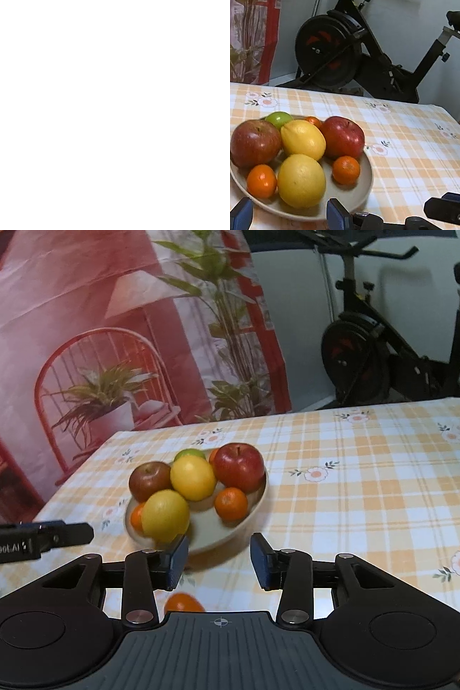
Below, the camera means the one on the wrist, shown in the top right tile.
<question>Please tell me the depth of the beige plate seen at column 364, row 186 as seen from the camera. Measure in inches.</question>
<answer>12.2in</answer>
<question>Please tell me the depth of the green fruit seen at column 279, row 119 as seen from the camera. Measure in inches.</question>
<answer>12.9in</answer>
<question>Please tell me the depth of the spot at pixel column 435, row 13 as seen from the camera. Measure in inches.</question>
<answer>51.8in</answer>
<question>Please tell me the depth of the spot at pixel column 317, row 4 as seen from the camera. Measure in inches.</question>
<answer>63.9in</answer>
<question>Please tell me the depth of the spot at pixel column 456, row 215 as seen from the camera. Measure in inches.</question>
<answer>6.6in</answer>
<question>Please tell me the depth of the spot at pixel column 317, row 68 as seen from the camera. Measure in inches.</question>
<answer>59.5in</answer>
